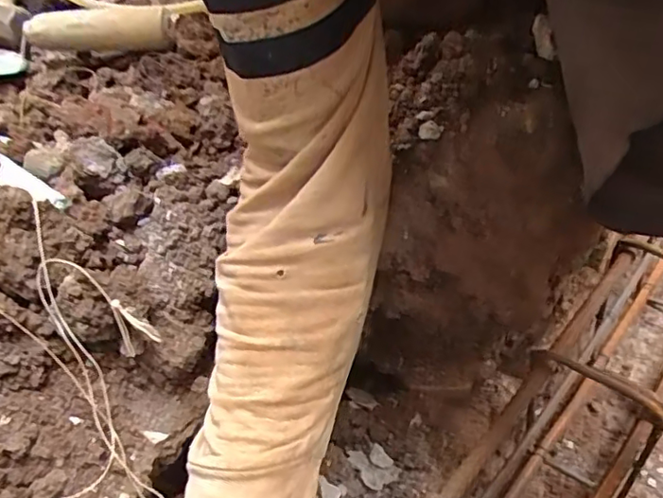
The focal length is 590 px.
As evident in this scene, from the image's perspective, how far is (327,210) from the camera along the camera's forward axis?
32.2cm

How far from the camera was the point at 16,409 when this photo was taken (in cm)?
35.8

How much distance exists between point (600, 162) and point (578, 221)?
0.307ft

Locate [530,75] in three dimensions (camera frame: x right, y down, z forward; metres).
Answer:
(0.154, -0.131, 0.468)

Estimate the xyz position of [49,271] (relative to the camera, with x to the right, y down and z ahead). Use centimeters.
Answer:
(-16.6, 1.5, 35.8)

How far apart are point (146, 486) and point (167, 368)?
78mm

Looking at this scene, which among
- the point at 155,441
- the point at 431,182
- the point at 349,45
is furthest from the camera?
the point at 431,182

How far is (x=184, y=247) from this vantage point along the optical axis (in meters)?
0.394

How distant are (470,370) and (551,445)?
0.659ft

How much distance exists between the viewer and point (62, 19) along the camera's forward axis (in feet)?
1.827

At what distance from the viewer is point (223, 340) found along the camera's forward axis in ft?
1.130

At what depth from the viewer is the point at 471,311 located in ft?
1.558

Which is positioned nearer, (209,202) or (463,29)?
(209,202)

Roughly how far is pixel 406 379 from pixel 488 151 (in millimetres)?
213

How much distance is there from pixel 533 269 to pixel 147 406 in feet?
1.024

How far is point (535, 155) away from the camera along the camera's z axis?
45.8 cm

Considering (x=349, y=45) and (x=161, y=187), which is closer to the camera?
(x=349, y=45)

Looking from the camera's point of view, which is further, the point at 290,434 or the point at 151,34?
the point at 151,34

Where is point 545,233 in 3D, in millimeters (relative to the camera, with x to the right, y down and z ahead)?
(171, -11, 468)

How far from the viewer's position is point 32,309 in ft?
1.207

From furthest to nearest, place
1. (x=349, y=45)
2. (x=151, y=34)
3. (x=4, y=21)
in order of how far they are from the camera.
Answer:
1. (x=4, y=21)
2. (x=151, y=34)
3. (x=349, y=45)

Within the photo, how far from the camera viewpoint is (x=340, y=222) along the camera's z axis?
12.86 inches

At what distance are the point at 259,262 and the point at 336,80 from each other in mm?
103
